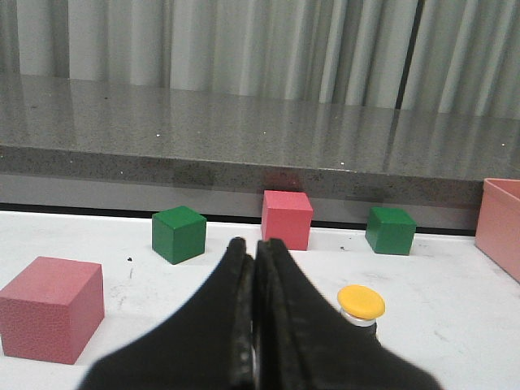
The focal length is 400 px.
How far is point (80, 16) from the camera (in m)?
1.051
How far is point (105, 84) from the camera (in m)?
1.082
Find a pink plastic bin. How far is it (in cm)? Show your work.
Position in the image: (497, 239)
Opposite edges: (497, 179), (497, 263)
Size in the image = 263 − 179 = 84 px
Actual size ≈ 12.1 cm
Depth = focal length × actual size / size in the image = 400 × 12.1 / 84 = 57.6 cm
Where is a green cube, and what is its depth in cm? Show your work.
Position in the image: (179, 227)
Opposite edges: (179, 207), (179, 262)
Size in the image = 262 − 207 = 55 px
Actual size ≈ 6.8 cm
Depth = focal length × actual size / size in the image = 400 × 6.8 / 55 = 49.5 cm
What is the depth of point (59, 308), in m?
0.308
